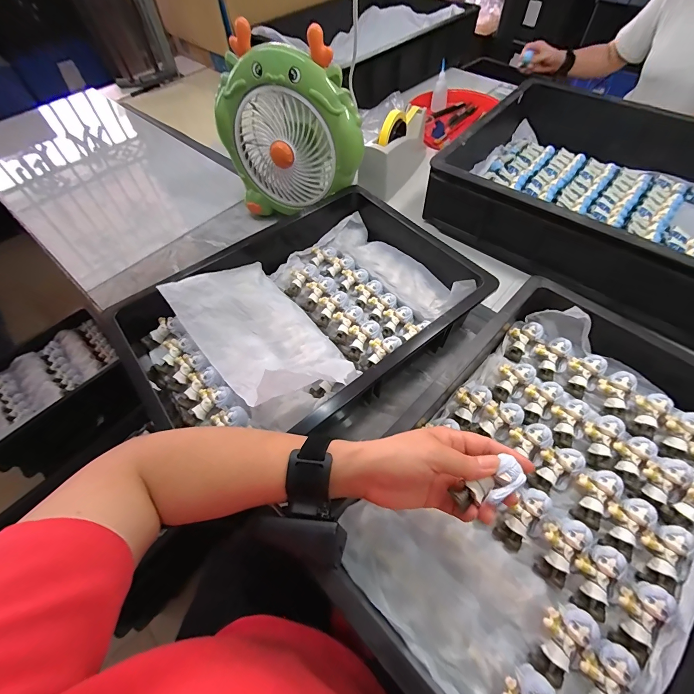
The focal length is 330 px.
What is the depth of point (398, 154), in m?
0.666
